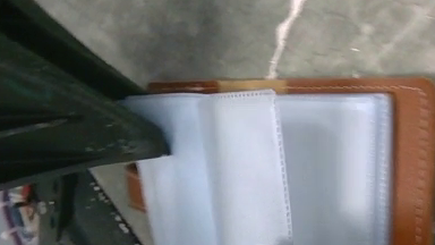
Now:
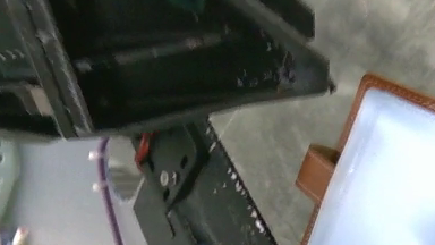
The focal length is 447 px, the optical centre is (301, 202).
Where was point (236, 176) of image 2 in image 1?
[98, 188]
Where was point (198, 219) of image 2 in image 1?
[82, 238]
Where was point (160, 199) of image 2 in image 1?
[50, 229]
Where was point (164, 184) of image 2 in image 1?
[44, 211]
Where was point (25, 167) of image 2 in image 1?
out of view
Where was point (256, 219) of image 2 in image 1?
[120, 222]
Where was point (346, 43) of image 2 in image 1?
[135, 35]
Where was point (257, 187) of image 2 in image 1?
[114, 192]
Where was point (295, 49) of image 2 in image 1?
moved
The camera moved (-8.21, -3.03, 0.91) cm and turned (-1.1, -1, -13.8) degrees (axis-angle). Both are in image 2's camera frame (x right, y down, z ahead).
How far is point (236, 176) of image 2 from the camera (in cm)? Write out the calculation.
In image 1: (98, 188)
Lens distortion: small
Without the rotation = (98, 188) rotated by (1.1, 1, 13.8) degrees = (117, 133)
Parallax in x = 117 - 236 = -119 px
Pixels from centre = 117 - 301 = -184 px
Depth = (focal length * move right - pixels from centre * move ahead) / parallax = (447 * (-8.21) - (-184) * 0.91) / (-119) = (-3669.87 - (-167.44)) / (-119) = -3502.43 / (-119) = 29.4 cm
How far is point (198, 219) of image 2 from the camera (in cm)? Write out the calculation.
In image 1: (82, 238)
Lens distortion: small
Without the rotation = (82, 238) rotated by (1.1, 1, 13.8) degrees = (90, 177)
Parallax in x = 90 - 198 = -108 px
Pixels from centre = 90 - 301 = -211 px
Depth = (focal length * move right - pixels from centre * move ahead) / parallax = (447 * (-8.21) - (-211) * 0.91) / (-108) = (-3669.87 - (-192.01)) / (-108) = -3477.86 / (-108) = 32.2 cm
